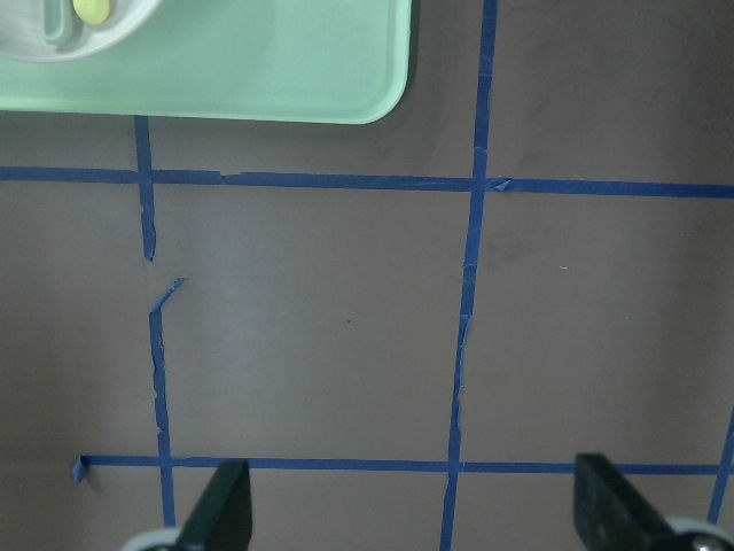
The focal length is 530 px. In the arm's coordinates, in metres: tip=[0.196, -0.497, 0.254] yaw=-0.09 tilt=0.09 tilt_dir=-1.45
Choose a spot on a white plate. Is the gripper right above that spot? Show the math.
White plate: at (21, 45)
Where the gripper would land: (380, 287)
Gap right in the image ≈ -0.241 m
Gap up in the image ≈ 0.181 m
Image right, in the arm's axes = (cos(yaw), sin(yaw)) = (cos(-0.09), sin(-0.09)) = (0.996, -0.090)
Image up, in the arm's axes = (-sin(yaw), cos(yaw)) = (0.090, 0.996)
Move = gap right · image right + gap up · image up = -0.241 · (0.996, -0.090) + 0.181 · (0.090, 0.996) = (-0.224, 0.202) m
New position = tip + move = (0.196, -0.497) + (-0.224, 0.202) = (-0.028, -0.295) m
Distance to move = √((-0.224)² + 0.202²) = 0.302 m
Lined up (within 0.02 m)? 0.302 ≥ 0.02, so no
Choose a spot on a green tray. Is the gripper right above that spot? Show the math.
Green tray: at (264, 60)
Where the gripper would land: (380, 287)
Gap right in the image ≈ -0.077 m
Gap up in the image ≈ 0.167 m
Image right, in the arm's axes = (cos(yaw), sin(yaw)) = (cos(-0.09), sin(-0.09)) = (0.996, -0.090)
Image up, in the arm's axes = (-sin(yaw), cos(yaw)) = (0.090, 0.996)
Move = gap right · image right + gap up · image up = -0.077 · (0.996, -0.090) + 0.167 · (0.090, 0.996) = (-0.062, 0.173) m
New position = tip + move = (0.196, -0.497) + (-0.062, 0.173) = (0.134, -0.324) m
Distance to move = √((-0.062)² + 0.173²) = 0.184 m
Lined up (within 0.02 m)? 0.184 ≥ 0.02, so no
